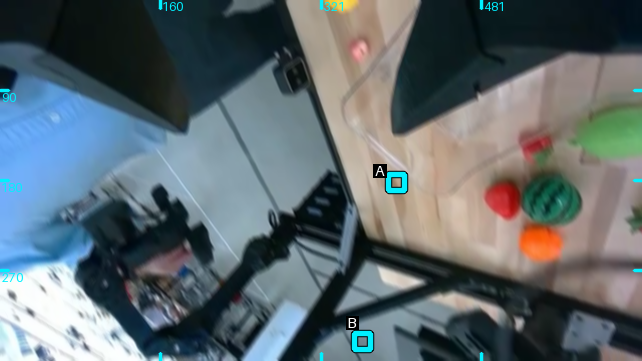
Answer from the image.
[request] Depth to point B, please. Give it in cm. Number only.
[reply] 368.9
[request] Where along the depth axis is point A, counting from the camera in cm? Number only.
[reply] 58.7
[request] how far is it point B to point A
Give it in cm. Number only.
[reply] 363.8
